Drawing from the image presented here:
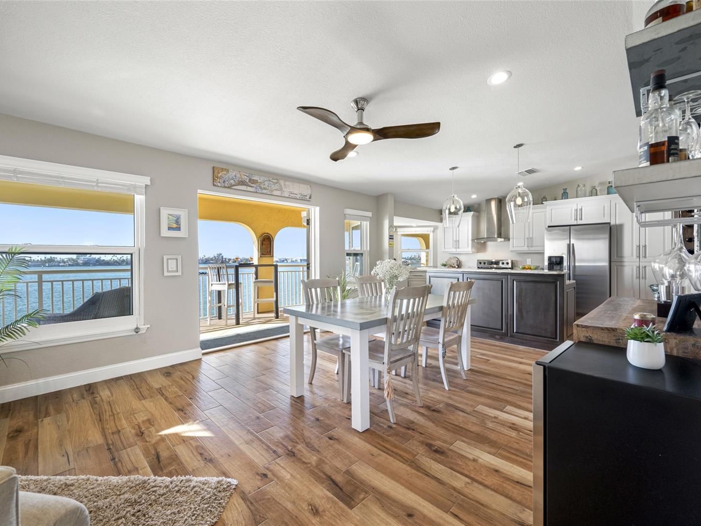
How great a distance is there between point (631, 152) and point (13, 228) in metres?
7.06

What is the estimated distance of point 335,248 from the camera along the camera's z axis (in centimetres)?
549

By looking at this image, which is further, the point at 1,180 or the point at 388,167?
the point at 388,167

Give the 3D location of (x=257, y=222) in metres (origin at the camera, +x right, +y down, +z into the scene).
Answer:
(-2.27, -0.97, 7.79)

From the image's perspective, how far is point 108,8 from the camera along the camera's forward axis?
1584 millimetres

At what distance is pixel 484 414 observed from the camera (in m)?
2.45

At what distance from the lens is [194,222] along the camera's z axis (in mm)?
3781

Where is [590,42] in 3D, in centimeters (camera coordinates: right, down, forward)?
(145, -133, 199)

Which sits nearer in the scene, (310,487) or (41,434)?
(310,487)

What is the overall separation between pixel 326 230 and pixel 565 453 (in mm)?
4605

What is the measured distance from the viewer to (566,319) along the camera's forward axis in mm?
4215

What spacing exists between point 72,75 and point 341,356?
108 inches

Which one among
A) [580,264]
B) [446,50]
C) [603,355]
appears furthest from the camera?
[580,264]

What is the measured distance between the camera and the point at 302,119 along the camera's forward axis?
2892 mm

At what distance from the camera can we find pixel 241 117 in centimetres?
282

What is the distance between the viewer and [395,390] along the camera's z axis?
2919 millimetres

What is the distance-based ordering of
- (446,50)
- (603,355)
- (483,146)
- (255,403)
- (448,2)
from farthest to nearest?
(483,146), (255,403), (446,50), (448,2), (603,355)

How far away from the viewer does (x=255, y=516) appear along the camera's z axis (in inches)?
59.2

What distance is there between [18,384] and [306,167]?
3.61m

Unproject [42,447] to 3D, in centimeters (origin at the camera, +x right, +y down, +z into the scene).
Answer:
(-195, 117, 200)

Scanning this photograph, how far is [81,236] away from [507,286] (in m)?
5.06

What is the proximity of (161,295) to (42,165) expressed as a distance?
156cm

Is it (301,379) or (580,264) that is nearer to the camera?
(301,379)
